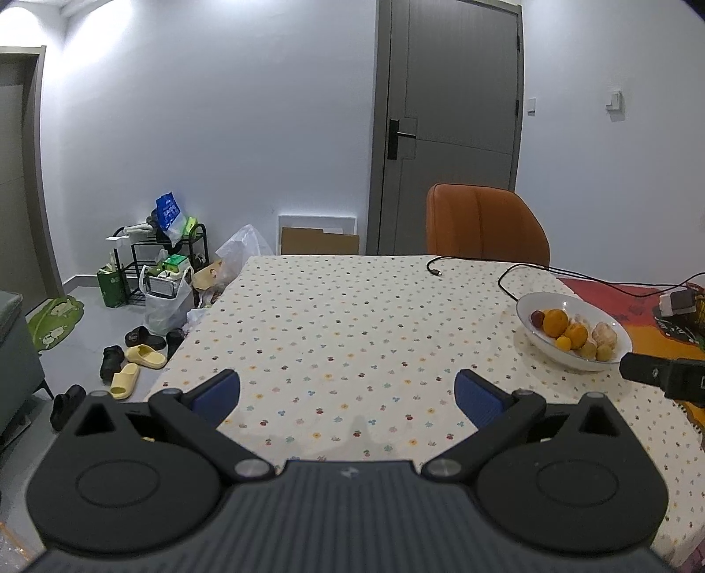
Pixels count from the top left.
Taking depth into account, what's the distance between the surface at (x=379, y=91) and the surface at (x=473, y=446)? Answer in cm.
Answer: About 186.6 centimetres.
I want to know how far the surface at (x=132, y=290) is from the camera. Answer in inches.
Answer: About 74.3 inches.
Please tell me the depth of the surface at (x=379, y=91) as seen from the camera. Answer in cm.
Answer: About 153.6 centimetres.
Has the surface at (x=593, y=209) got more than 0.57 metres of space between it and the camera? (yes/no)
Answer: Yes.
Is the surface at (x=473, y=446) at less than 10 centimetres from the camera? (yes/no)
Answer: Yes.
